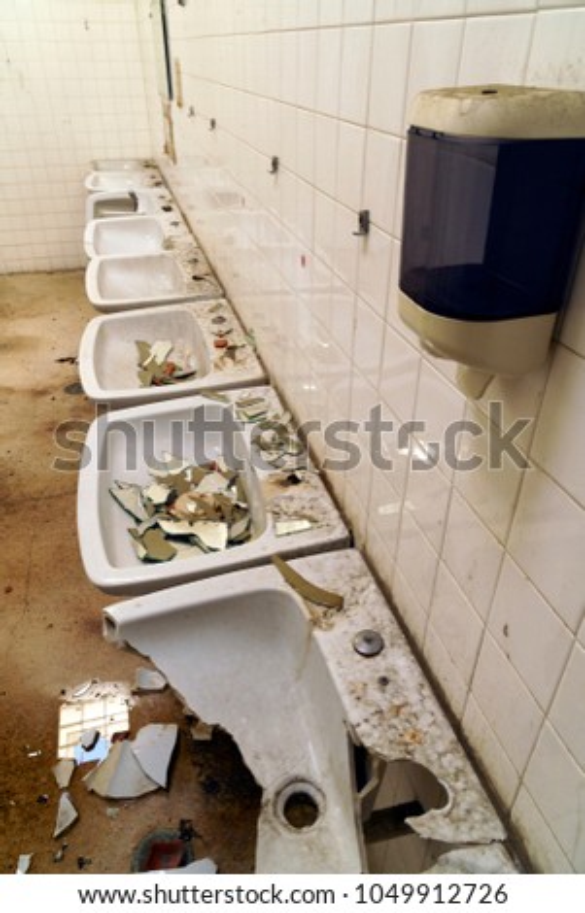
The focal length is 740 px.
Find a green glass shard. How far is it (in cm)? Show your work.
Position in the image: (308, 587)
Opposite edges: (273, 562), (343, 607)
Span in the image = √((343 − 273)² + (607 − 562)²) = 83 px
Physical span ≈ 13.1 cm
Distance = focal length × physical span ÷ span in the image = 740 × 13.1 ÷ 83 = 116.8 cm
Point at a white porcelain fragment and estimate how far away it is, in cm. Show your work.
Position in the image: (119, 776)
Opposite edges: (90, 772), (158, 783)
Span in the image = √((158 − 90)² + (783 − 772)²) = 69 px
Physical span ≈ 13.9 cm
Distance = focal length × physical span ÷ span in the image = 740 × 13.9 ÷ 69 = 149.1 cm
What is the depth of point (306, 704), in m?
1.19
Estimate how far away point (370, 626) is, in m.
1.12
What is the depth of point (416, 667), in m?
1.07
